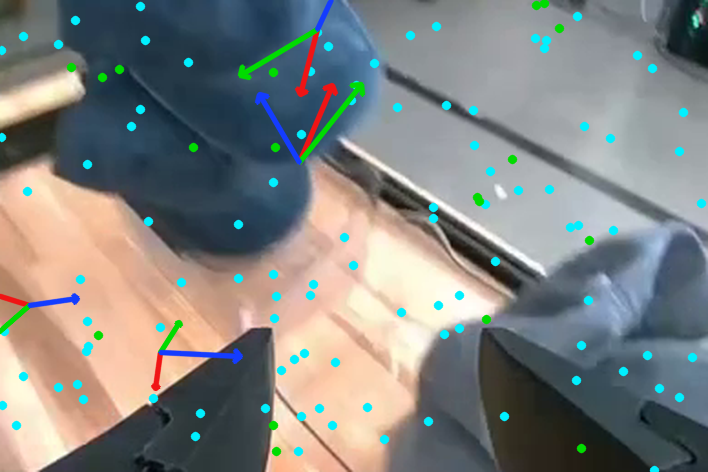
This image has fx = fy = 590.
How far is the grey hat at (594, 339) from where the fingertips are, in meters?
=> 0.164
